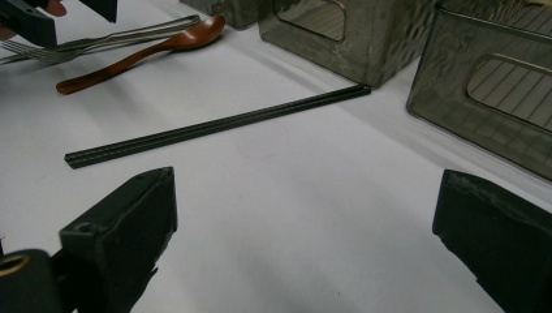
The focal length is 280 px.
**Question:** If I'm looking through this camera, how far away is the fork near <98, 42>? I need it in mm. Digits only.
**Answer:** 334

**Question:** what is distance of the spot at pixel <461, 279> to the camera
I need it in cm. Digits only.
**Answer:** 13.8

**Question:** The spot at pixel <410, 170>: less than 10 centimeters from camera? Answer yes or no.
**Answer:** no

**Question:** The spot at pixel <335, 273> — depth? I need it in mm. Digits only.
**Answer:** 146

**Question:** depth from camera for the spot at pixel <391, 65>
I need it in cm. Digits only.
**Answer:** 23.4

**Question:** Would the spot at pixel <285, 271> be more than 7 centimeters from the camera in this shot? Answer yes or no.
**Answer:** yes

